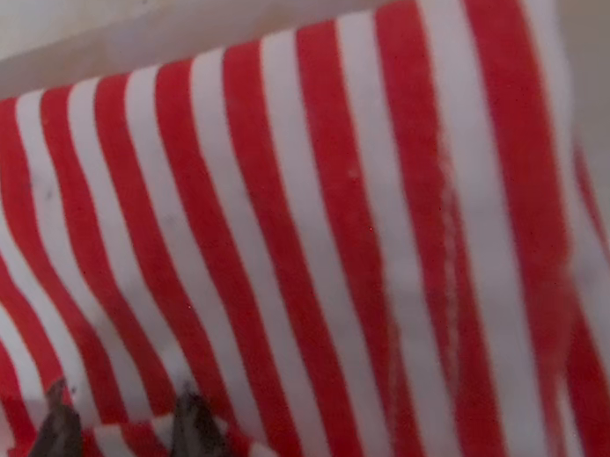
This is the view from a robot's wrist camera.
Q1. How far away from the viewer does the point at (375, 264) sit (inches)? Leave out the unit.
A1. 3.5

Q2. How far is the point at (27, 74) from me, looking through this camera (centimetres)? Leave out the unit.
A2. 8.6

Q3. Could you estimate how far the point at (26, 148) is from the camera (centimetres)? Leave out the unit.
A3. 8.5

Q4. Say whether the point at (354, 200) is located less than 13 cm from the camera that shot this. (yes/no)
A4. yes

